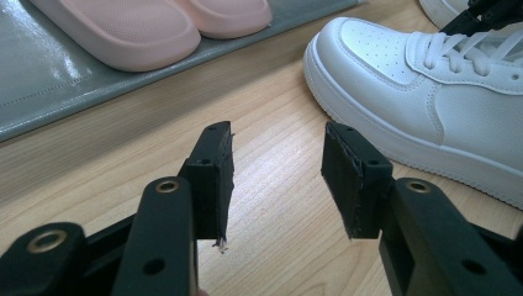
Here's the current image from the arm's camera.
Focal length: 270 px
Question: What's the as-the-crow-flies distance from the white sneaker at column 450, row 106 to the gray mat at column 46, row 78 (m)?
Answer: 0.303 m

